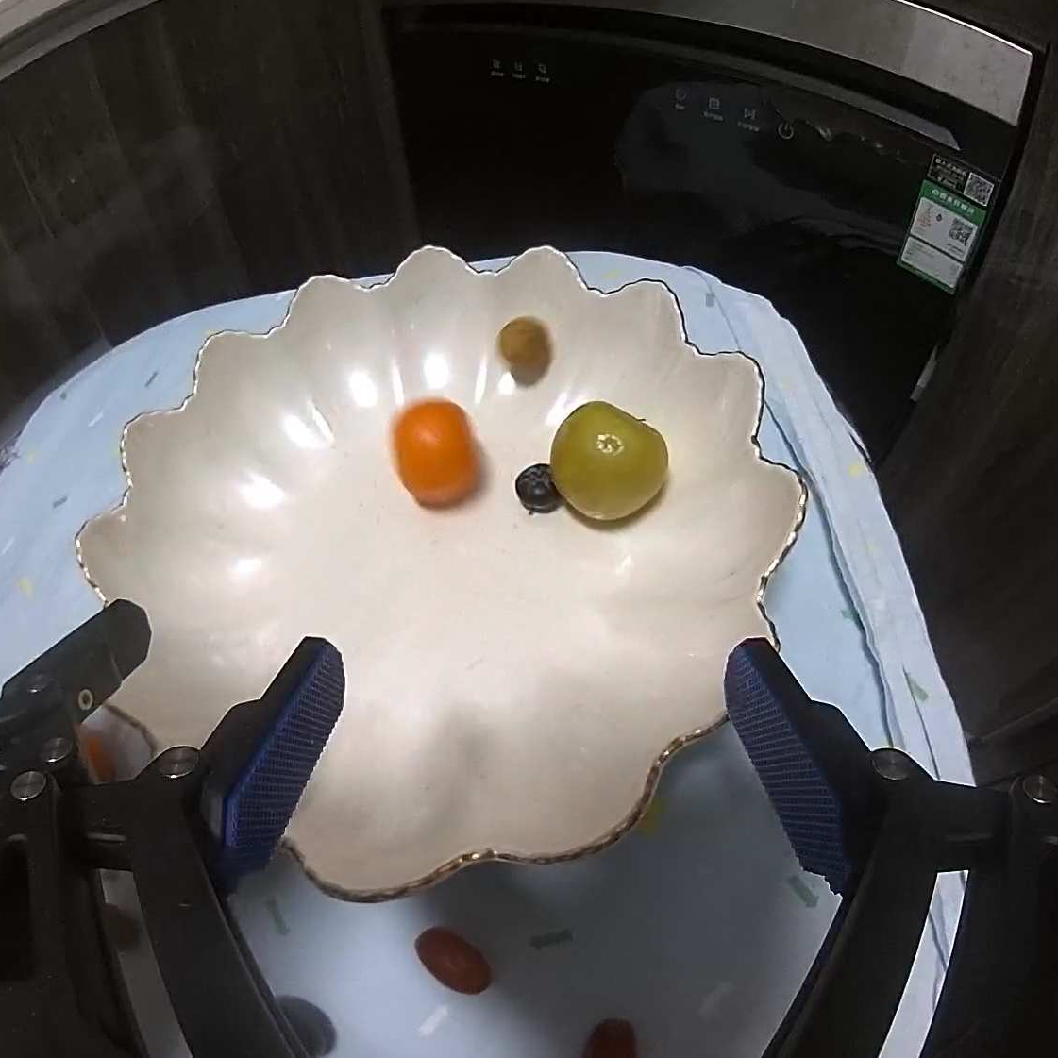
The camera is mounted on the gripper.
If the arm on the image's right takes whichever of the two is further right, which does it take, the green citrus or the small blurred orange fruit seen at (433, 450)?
the green citrus

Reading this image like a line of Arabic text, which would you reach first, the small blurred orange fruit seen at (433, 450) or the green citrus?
the green citrus

